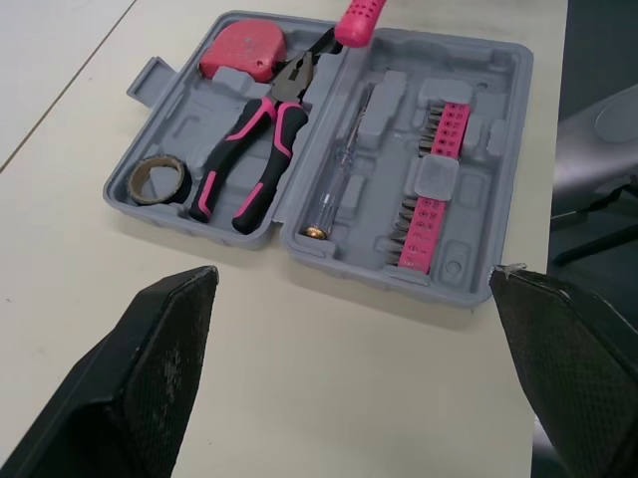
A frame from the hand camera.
Which of point (548,122) and point (209,78) is the camera farther from?
Answer:
point (209,78)
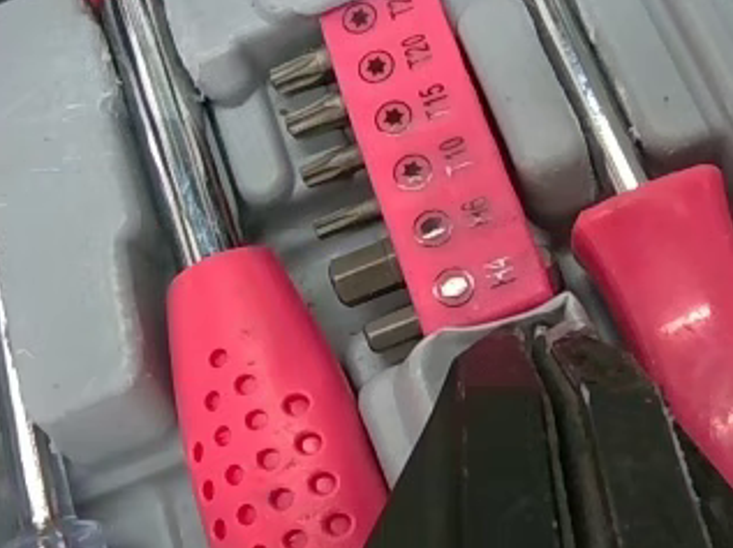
Which of point (454,253) and point (706,526) is the camera farther from?
Answer:
point (454,253)
